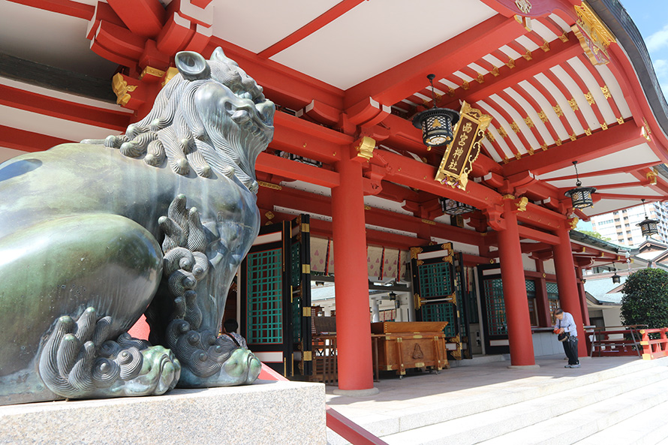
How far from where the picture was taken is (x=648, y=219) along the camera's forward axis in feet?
36.9

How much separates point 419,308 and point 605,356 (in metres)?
4.63

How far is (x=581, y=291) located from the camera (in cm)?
1502

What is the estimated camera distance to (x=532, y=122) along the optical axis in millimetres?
7055

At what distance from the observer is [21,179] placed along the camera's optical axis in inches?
39.3

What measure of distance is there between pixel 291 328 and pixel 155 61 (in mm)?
3833

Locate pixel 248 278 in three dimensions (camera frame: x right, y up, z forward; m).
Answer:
(-1.32, -0.85, 6.69)

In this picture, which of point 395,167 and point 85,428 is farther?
point 395,167

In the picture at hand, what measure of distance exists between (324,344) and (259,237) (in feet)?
6.27

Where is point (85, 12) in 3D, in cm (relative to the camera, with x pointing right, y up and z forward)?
(-197, 167, 346)

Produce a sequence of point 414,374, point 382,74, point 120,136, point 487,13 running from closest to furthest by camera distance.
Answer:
point 120,136
point 487,13
point 382,74
point 414,374

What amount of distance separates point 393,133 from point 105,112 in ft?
11.5

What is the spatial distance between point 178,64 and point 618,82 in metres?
6.37

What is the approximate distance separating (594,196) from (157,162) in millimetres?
10619

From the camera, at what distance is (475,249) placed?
1130 centimetres

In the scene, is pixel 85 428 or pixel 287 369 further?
pixel 287 369

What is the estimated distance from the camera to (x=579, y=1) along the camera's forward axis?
463 cm

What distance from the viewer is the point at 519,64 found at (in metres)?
5.43

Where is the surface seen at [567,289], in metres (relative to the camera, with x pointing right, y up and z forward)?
(5.12, -1.46, 9.55)

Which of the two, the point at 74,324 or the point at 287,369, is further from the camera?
the point at 287,369

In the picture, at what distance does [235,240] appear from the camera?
45.8 inches

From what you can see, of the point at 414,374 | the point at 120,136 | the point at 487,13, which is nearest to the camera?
the point at 120,136

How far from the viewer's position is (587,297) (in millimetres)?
17109
